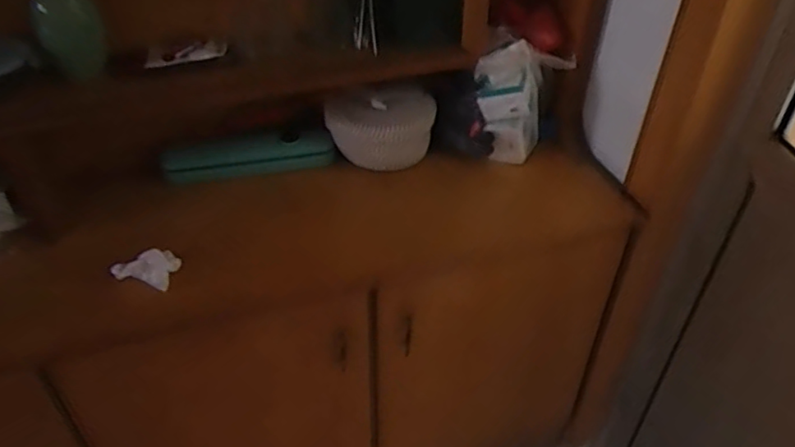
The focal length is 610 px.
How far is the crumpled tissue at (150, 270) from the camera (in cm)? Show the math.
Edges: (110, 267), (169, 283)
Actual size ~ 9.5 cm
Size in the image = sqrt((169 - 110)**2 + (283 - 267)**2) = 61 px
Depth = focal length * actual size / size in the image = 610 * 9.5 / 61 = 95.0 cm
